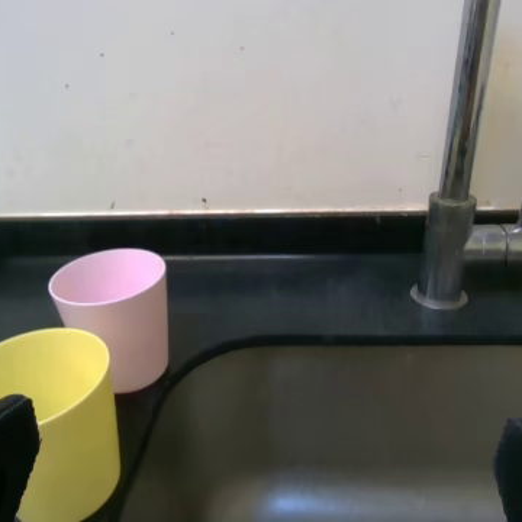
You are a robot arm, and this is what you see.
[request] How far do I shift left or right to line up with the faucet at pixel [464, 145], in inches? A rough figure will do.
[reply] 6 inches to the right to line up with the faucet at pixel [464, 145].
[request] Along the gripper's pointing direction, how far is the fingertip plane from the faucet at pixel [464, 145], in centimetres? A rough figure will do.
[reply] I'd say 29 centimetres.
